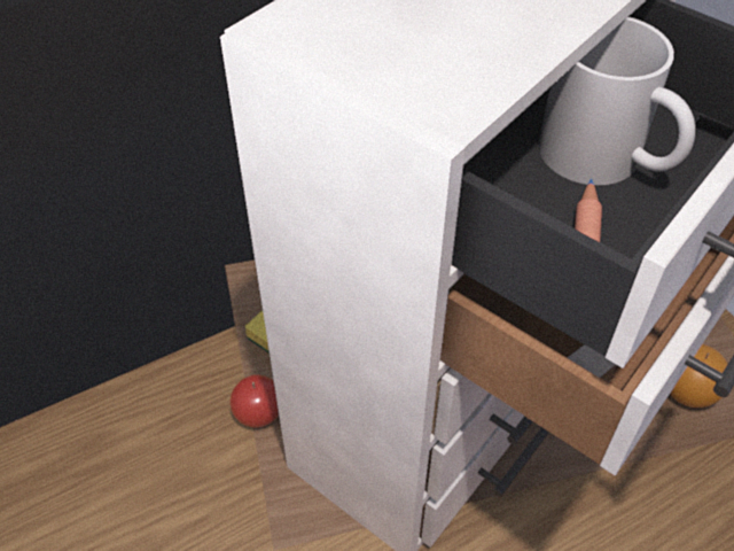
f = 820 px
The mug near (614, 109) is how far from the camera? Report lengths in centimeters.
53.9 cm
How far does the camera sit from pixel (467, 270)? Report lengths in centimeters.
53.6 cm
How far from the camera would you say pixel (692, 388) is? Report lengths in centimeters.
95.5 cm
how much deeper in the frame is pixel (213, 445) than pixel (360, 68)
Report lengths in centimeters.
47.0 cm
